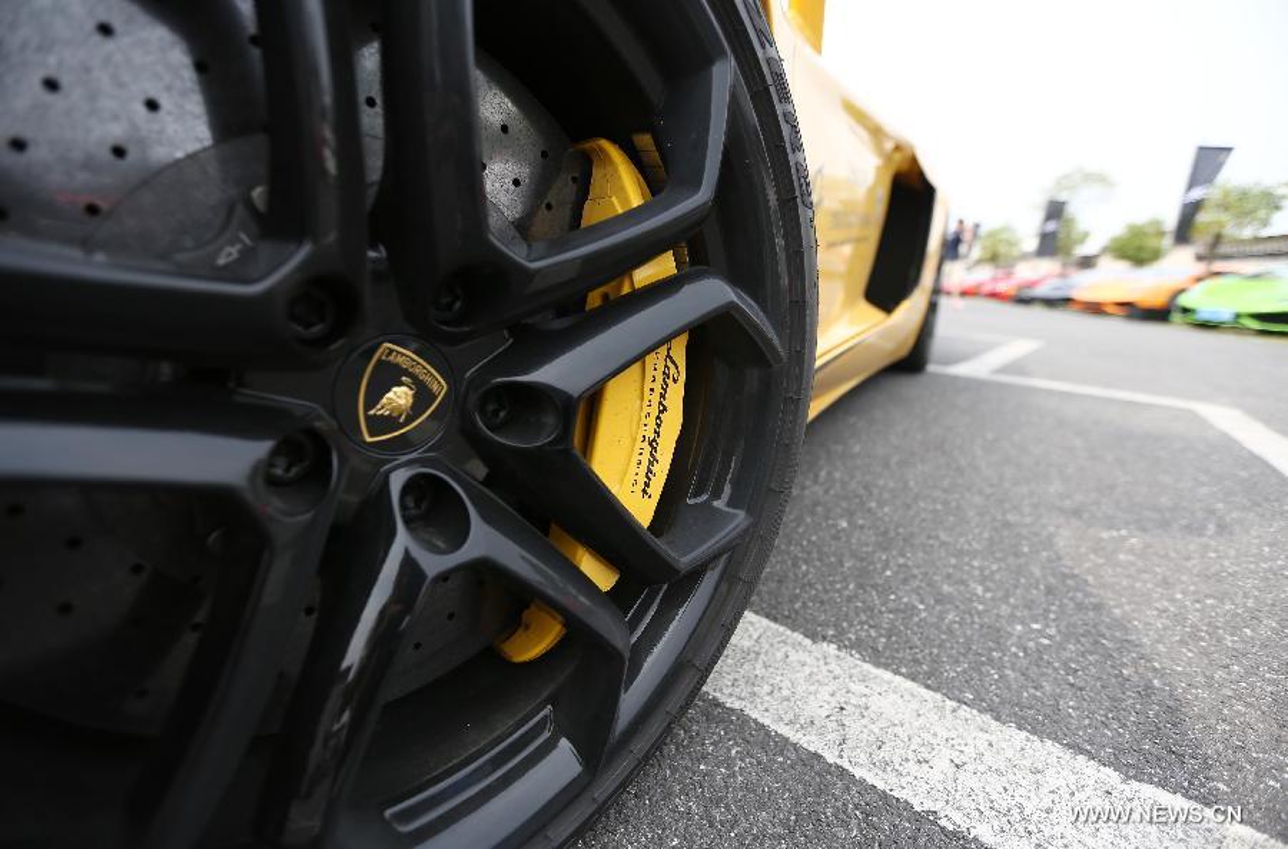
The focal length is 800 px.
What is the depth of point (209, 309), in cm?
32.2
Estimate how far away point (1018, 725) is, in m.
0.601
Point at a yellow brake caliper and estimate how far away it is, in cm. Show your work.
Location: (621, 404)
Edge pixels: (544, 653), (647, 142)
Span in pixels = √((647 − 544)² + (653 − 142)²) = 521 px
True span ≈ 32.6 cm
Distance = focal length × true span / span in pixels = 800 × 32.6 / 521 = 50.1 cm
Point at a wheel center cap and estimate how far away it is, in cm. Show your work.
Location: (394, 394)
Edge pixels: (351, 438), (437, 352)
Span in pixels = √((437 − 351)² + (438 − 352)²) = 122 px
True span ≈ 6.0 cm
Distance = focal length × true span / span in pixels = 800 × 6.0 / 122 = 39.3 cm
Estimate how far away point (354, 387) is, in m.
0.388
